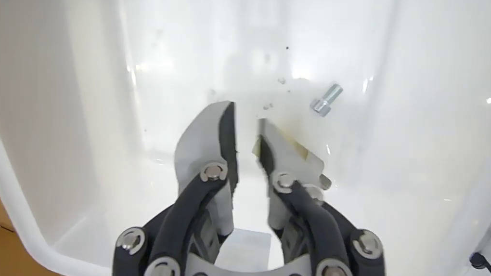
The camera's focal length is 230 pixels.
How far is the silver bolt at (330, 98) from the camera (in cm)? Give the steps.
Real size ≈ 2.3 cm
Opposite edges: (315, 112), (342, 88)
Size in the image = sqrt((342 - 315)^2 + (112 - 88)^2) = 36 px
Depth = focal length * real size / size in the image = 230 * 2.3 / 36 = 14.7 cm
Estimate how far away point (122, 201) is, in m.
0.222
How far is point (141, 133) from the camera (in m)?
0.195
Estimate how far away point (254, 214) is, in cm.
20.0
